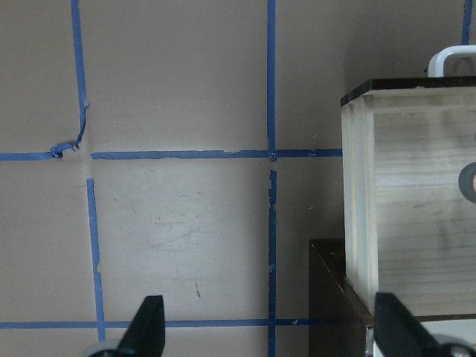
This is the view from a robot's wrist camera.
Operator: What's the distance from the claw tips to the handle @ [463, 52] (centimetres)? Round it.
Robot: 29
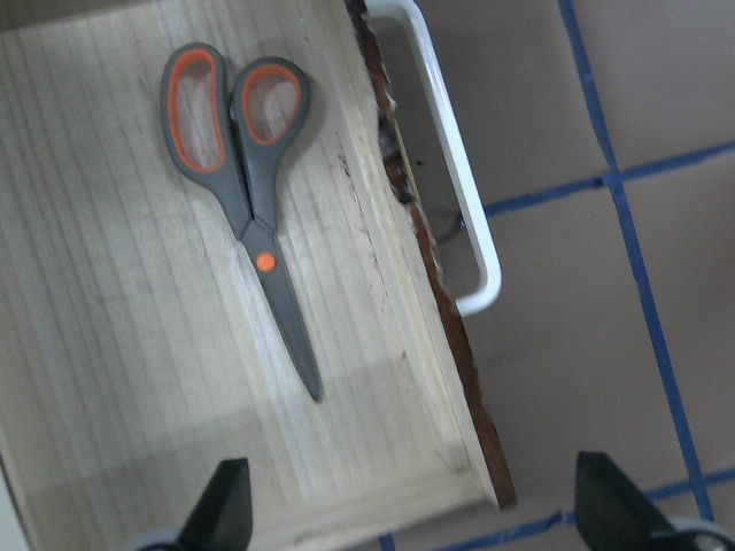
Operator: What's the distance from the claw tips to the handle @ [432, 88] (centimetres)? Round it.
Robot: 18
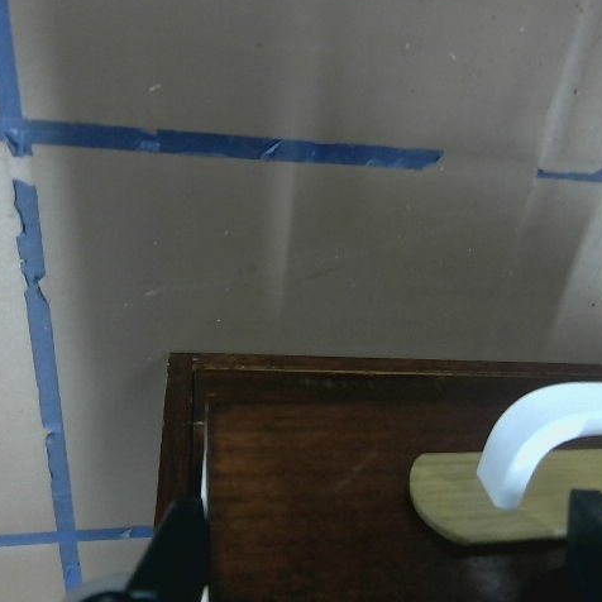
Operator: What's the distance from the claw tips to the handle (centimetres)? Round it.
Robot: 7
